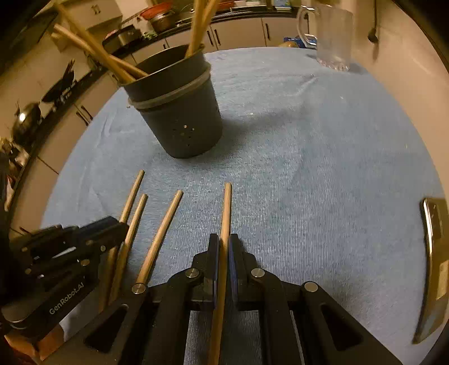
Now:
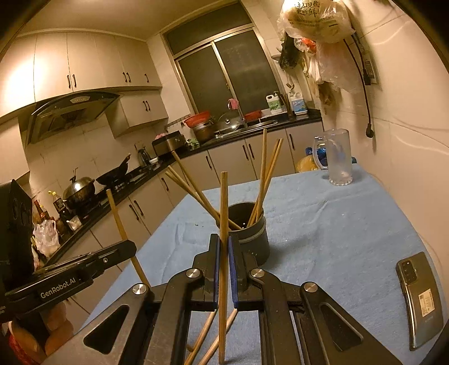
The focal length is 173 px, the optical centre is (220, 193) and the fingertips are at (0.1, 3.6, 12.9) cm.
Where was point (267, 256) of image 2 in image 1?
[218, 135]
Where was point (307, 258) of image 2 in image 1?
[289, 146]
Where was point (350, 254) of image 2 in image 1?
[358, 158]
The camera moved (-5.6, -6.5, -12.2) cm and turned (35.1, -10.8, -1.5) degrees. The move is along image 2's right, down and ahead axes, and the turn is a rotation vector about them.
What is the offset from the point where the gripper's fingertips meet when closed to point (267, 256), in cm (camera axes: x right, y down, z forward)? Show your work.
Same point in image 1: (218, 135)
Lens distortion: too large to triangulate
Estimated depth ≈ 29.5 cm
Right of the camera ≈ 8.5 cm
Down from the camera ≈ 11.6 cm
Offset = (right, down, depth) - fingertips = (8.5, 11.6, 29.5) - (0.1, 3.6, 12.9) = (8.4, 8.0, 16.6) cm
Between the fingers? no
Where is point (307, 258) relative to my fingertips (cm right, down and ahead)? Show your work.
Same point in image 1: (289, 146)
Lens distortion: too large to triangulate
Estimated depth ≈ 26.4 cm
Right of the camera ≈ 15.5 cm
Down from the camera ≈ 11.5 cm
Offset = (right, down, depth) - fingertips = (15.5, 11.5, 26.4) - (0.1, 3.6, 12.9) = (15.4, 7.9, 13.5) cm
Between the fingers? no
